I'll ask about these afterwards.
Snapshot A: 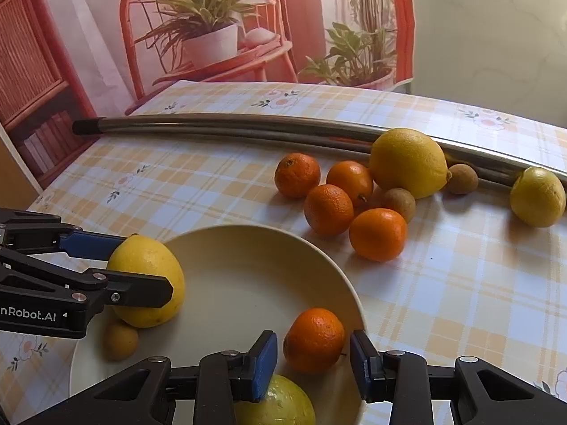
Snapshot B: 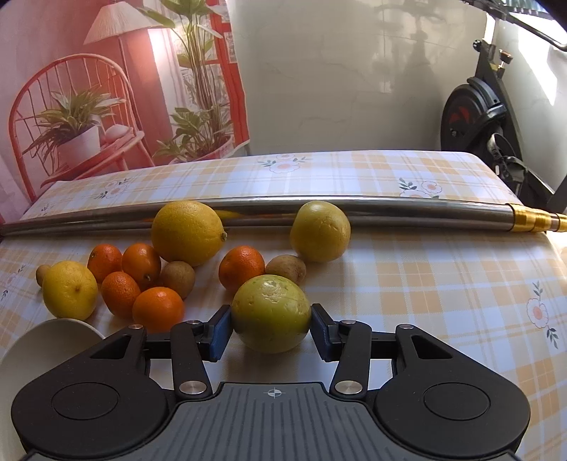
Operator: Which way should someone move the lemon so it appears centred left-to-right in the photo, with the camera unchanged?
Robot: right
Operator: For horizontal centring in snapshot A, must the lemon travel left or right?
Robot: left
